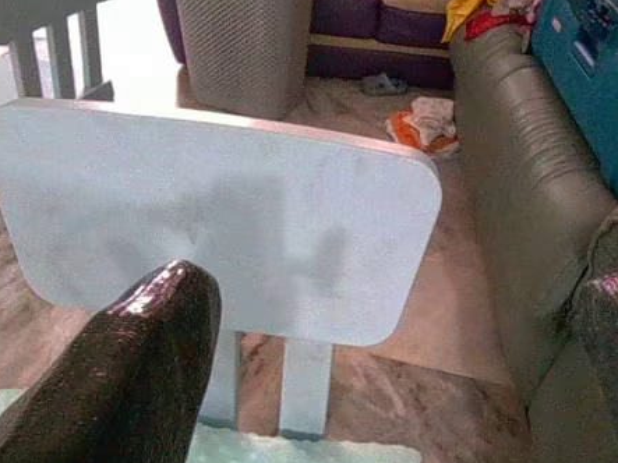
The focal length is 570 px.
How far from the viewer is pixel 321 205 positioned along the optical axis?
0.454 meters

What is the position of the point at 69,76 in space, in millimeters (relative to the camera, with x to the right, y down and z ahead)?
(-465, -303, 1159)

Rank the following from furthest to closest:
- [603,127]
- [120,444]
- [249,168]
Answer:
1. [603,127]
2. [249,168]
3. [120,444]

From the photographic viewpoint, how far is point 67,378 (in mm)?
67

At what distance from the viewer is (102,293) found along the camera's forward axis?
1.708ft

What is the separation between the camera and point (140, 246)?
49.2 centimetres

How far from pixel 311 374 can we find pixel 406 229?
183 mm

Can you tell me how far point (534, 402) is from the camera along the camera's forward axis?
2.838ft

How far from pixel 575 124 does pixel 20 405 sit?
94.8cm

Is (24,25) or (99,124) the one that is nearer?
(99,124)

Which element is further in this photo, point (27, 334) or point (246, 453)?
point (27, 334)

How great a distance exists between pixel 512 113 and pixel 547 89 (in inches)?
2.78

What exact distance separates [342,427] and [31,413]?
944 mm

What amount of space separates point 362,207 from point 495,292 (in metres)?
0.641

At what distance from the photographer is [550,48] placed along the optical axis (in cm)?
99.1

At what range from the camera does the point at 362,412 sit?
0.974 meters

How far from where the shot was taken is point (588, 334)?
9.7cm

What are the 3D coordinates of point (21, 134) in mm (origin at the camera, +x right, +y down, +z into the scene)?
(-222, -75, 462)

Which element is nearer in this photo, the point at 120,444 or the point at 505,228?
the point at 120,444

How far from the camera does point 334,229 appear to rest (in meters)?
0.462

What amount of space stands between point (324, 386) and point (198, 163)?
0.811ft

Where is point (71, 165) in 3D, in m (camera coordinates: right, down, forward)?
(-0.186, -0.052, 0.467)

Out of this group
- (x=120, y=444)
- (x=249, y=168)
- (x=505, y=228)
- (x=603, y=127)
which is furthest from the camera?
(x=505, y=228)
